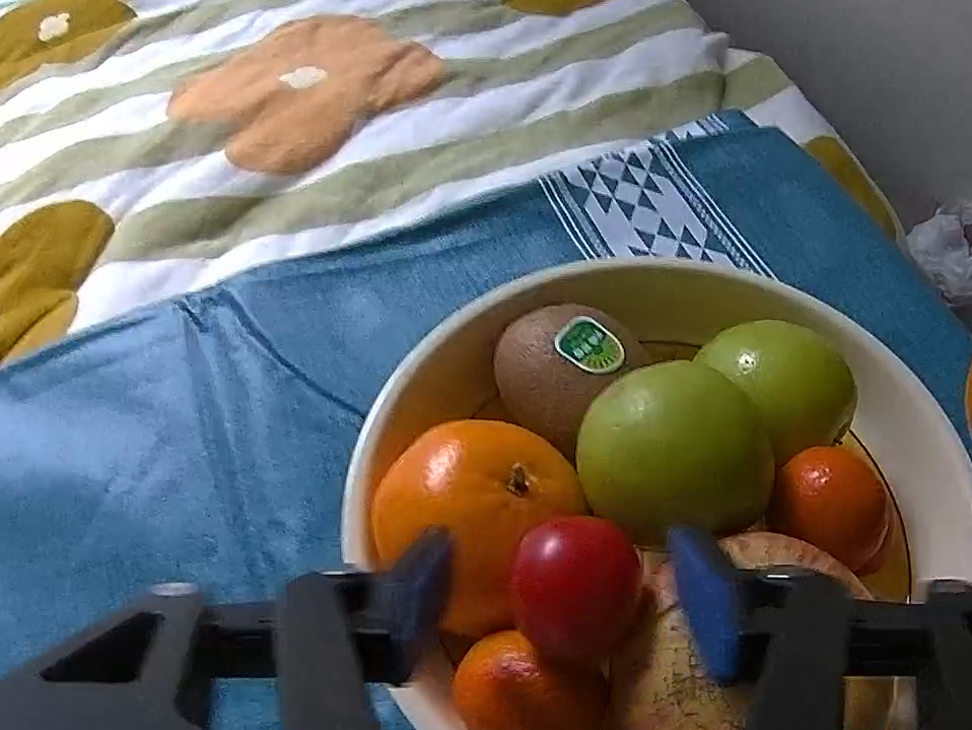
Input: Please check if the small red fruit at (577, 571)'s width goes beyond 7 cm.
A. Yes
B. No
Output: B
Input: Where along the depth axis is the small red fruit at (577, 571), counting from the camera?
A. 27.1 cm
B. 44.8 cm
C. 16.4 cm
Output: C
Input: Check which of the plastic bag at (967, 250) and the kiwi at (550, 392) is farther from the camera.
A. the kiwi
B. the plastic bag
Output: B
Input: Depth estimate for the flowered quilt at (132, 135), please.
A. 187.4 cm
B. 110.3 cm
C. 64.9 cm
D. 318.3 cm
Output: C
